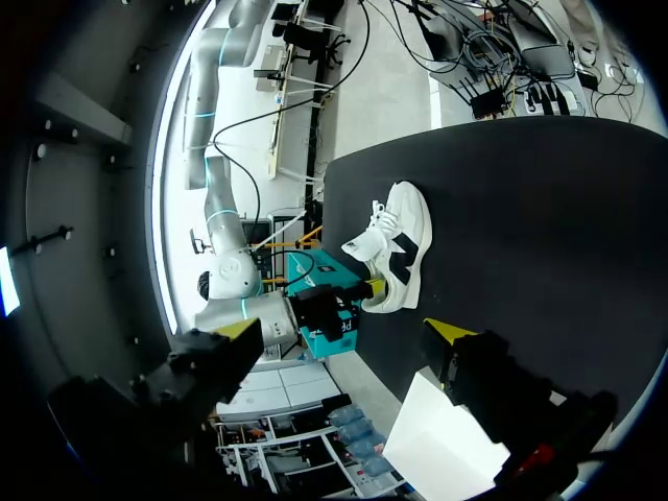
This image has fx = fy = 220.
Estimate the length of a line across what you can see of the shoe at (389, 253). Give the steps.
Physical size ≈ 23.0 cm
Edge pixels: (381, 205), (400, 308)
Size in pixels = √((400 - 381)² + (308 - 205)²) = 105 px
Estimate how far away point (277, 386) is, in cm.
270.9
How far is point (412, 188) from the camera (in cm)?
42.2
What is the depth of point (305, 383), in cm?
284.1
